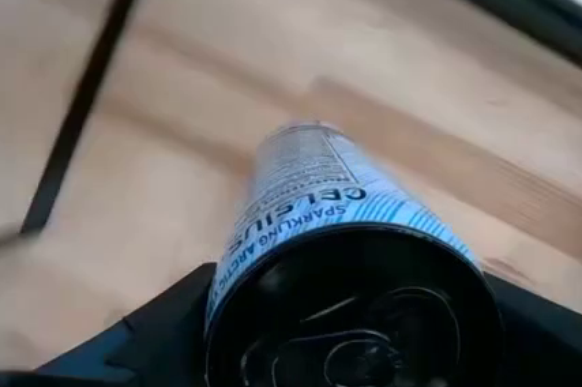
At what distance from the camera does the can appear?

3.1 inches.

